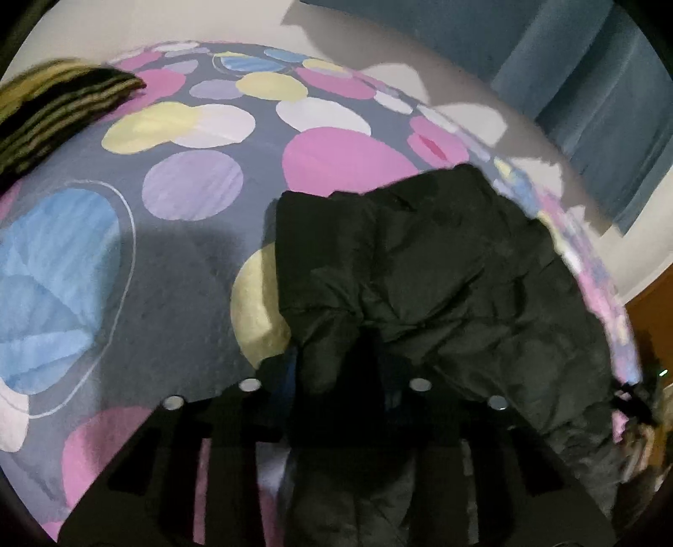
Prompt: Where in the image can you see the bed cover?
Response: (189, 189)

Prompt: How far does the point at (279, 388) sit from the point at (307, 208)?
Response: Close to 10.6 centimetres.

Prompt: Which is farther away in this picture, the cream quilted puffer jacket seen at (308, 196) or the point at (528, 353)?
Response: I don't see the cream quilted puffer jacket anywhere in the frame.

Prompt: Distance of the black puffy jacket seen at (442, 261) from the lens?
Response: Its depth is about 15.9 centimetres.

